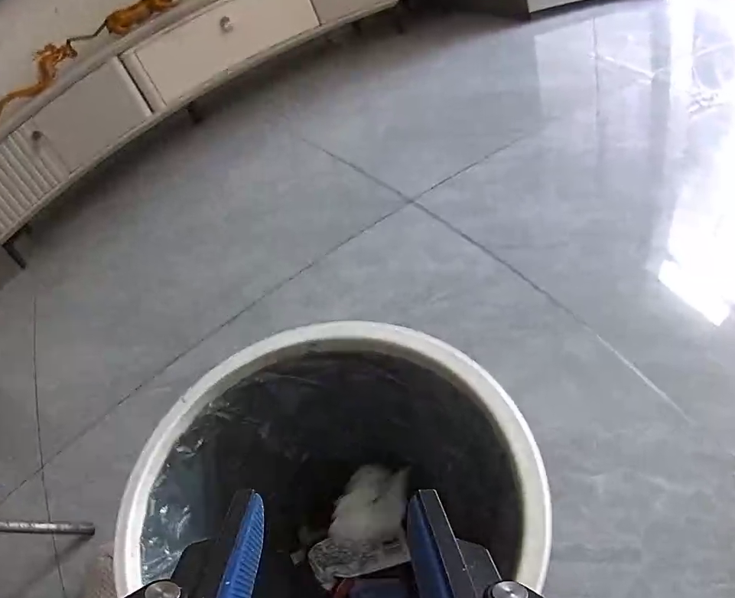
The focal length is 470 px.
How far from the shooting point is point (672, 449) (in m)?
0.416

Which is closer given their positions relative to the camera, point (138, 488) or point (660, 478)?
point (138, 488)

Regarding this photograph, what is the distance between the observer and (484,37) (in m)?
1.352

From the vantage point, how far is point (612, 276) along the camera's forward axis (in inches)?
23.38

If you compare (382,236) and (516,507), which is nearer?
(516,507)

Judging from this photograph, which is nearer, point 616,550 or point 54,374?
point 616,550

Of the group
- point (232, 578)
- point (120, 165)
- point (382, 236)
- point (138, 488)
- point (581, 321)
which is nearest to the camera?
point (232, 578)

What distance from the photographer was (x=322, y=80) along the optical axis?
1.357m

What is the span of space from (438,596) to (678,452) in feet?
1.583

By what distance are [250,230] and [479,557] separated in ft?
2.810

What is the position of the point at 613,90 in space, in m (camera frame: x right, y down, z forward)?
(0.592, -0.530, 0.960)

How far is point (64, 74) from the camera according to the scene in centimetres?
107.8

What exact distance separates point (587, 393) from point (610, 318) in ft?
0.391

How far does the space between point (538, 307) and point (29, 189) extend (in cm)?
136.1

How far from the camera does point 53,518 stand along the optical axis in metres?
0.550

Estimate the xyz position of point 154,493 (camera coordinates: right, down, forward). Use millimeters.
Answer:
(-133, 117, 254)

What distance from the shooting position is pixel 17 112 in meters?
1.064

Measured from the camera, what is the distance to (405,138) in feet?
3.172

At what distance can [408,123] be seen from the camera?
101.4 cm

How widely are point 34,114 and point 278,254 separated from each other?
3.051ft

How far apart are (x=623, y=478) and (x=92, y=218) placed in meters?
1.391

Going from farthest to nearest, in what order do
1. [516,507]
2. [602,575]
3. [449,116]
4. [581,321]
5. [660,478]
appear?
[449,116] > [581,321] > [660,478] > [602,575] > [516,507]

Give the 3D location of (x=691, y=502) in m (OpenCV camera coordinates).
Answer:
(0.343, 0.190, 0.372)
